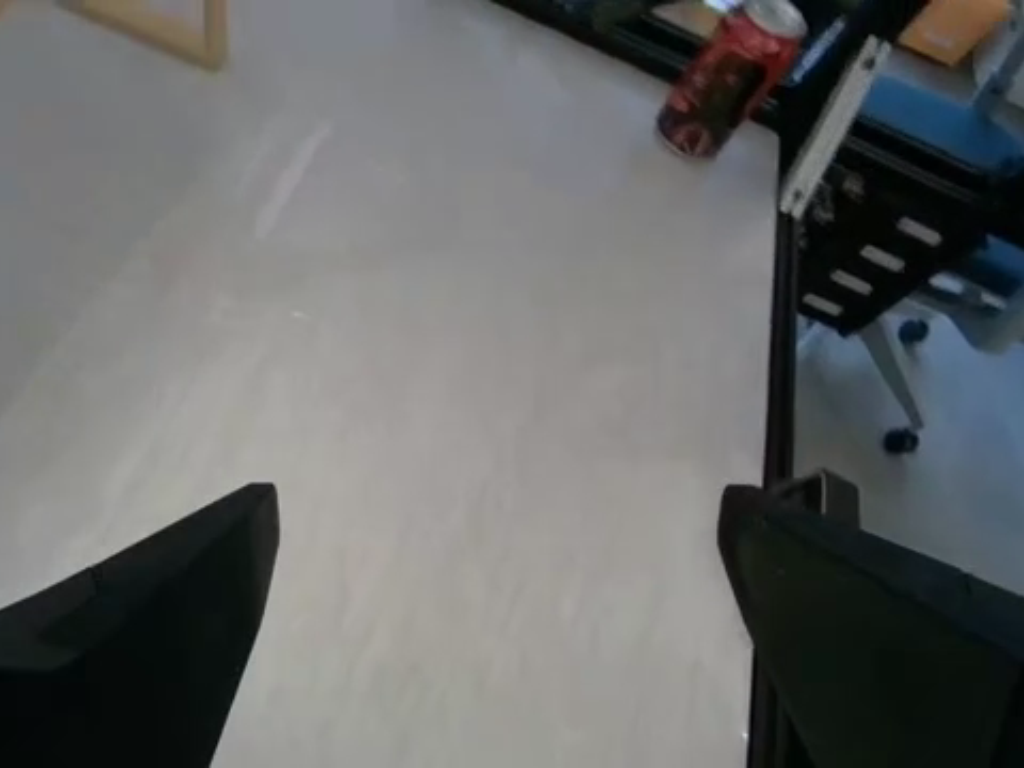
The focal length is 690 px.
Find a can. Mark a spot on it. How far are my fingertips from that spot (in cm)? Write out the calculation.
Where the fingertips would meet: pixel (496, 512), depth ≈ 11.0 cm
Can: pixel (747, 56), depth ≈ 52.2 cm
Ahead = object depth − fingertip depth = 52.2 − 11.0 = 41.2 cm
Right of the fingertips ≈ 23.0 cm
Down from the fingertips ≈ -27.4 cm
Straight-line distance = √(ahead² + right² + down²) = √(41.2² + 23.0² + (-27.4)²) = 54.6 cm
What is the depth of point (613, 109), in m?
0.617
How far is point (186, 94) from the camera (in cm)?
49.4
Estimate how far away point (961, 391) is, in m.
1.893
